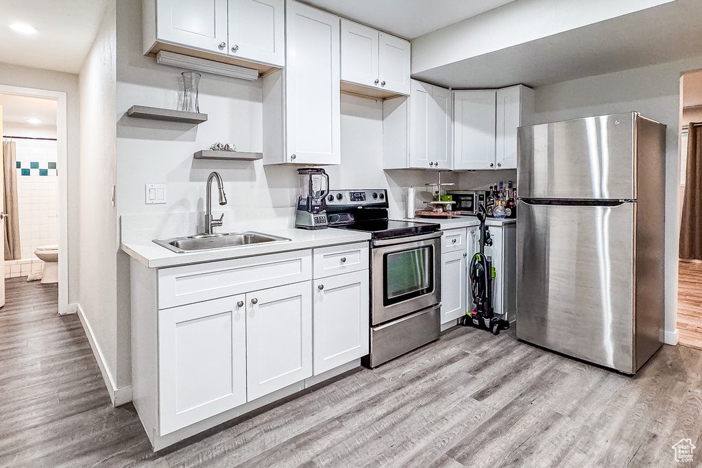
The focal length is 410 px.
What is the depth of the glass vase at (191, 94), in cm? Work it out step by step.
Endpoints: (191, 71), (189, 112)
Real size ≈ 24.1 cm
Size in pixels = √((191 − 189)² + (112 − 71)²) = 41 px
Depth = focal length × real size ÷ size in pixels = 410 × 24.1 ÷ 41 = 241.0 cm
